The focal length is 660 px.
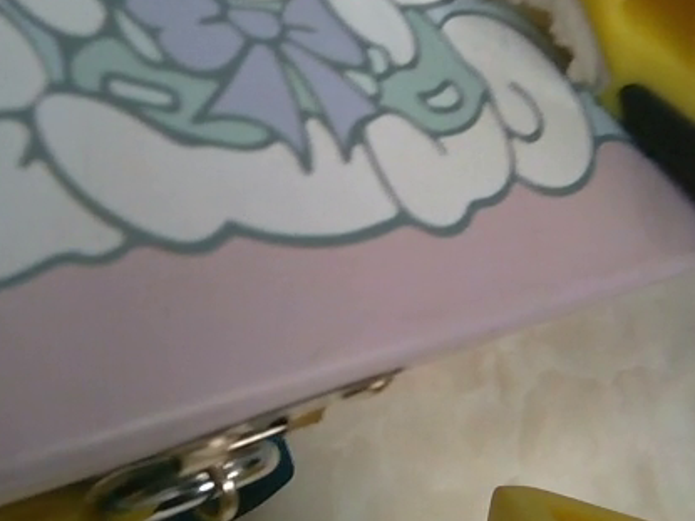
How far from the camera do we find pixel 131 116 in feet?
0.136

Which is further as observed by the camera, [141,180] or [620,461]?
[620,461]

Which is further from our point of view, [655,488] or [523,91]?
[655,488]

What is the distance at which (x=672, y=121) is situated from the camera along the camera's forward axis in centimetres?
7.2

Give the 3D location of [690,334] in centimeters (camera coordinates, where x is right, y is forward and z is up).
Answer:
(11.2, 22.2, -2.4)

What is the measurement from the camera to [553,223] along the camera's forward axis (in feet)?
0.205

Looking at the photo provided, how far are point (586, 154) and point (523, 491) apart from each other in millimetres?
45

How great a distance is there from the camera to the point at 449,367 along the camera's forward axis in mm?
154

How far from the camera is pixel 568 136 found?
0.228 ft

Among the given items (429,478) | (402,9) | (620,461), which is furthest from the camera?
(620,461)

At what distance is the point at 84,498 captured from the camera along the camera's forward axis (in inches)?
3.07

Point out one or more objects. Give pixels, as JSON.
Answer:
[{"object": "padlock", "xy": [255, 476]}]

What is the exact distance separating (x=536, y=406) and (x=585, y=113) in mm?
108

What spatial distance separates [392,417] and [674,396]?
4.29 inches

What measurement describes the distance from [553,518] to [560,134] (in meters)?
0.046

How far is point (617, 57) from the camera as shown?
0.070 meters

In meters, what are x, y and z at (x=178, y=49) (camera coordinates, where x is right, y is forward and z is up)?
(-0.012, 0.045, 0.015)

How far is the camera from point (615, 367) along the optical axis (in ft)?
0.626
